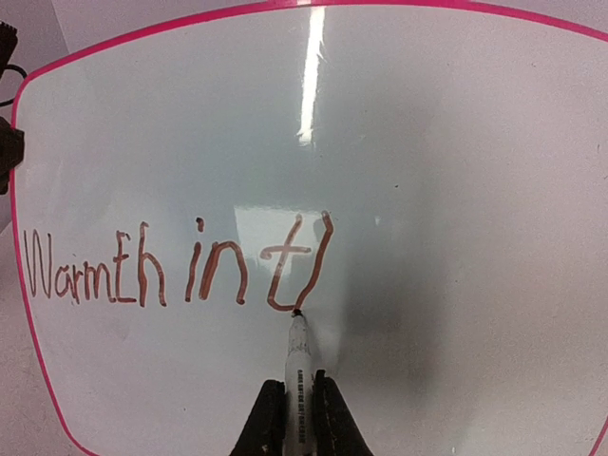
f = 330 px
the point at 246,330 range from camera ... 15 cm
estimated depth of the point at 87,142 ... 16 cm
depth reading for the point at 265,45 ... 13 cm
deeper of the point at 47,41 and the point at 431,257 ... The point at 47,41
measured distance the point at 246,330 to the point at 47,41 ... 35 cm
the point at 203,392 z distance from camera ... 16 cm
the point at 197,62 distance to camera ... 14 cm
